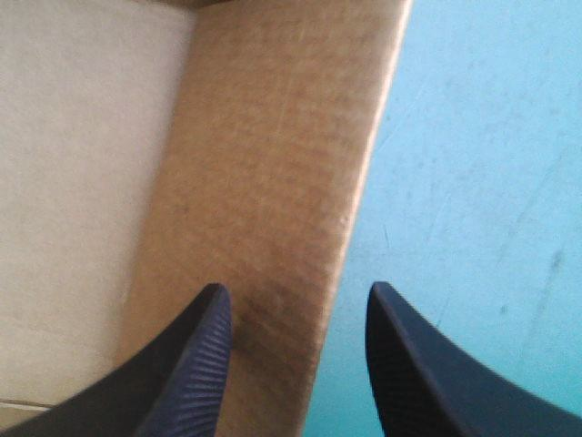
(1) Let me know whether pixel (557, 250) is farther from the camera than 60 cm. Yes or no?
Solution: No.
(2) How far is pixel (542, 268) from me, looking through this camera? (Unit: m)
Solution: Around 0.236 m.
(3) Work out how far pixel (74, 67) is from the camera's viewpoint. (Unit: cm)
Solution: Around 18.5 cm.
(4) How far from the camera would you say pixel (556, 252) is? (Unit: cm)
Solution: Around 23.6 cm.
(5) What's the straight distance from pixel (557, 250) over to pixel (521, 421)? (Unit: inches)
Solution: Around 8.1 in.
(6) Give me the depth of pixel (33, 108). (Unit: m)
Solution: Around 0.185 m.
